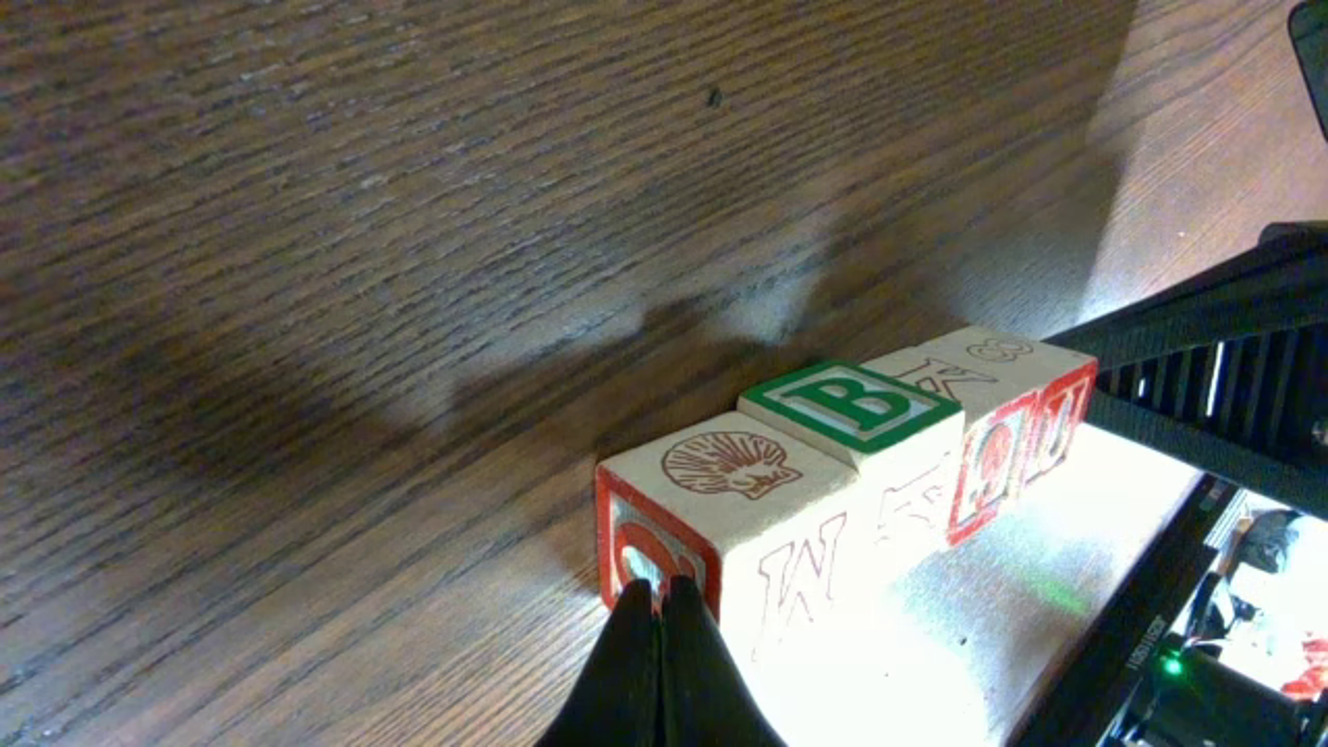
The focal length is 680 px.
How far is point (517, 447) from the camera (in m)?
0.099
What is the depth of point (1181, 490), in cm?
42.4
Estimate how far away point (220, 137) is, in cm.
6.6
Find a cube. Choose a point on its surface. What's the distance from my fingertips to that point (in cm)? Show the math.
Where the fingertips would meet: pixel (658, 614), depth ~ 9.5 cm
Cube: pixel (731, 509), depth ~ 9.6 cm
Forward = object depth - fingertip depth = 9.6 - 9.5 = 0.1 cm
Right of the fingertips ~ 1.0 cm
Down from the fingertips ~ -1.5 cm
Straight-line distance = sqrt(forward**2 + right**2 + down**2) = sqrt(0.1**2 + 1.0**2 + (-1.5)**2) = 1.8 cm
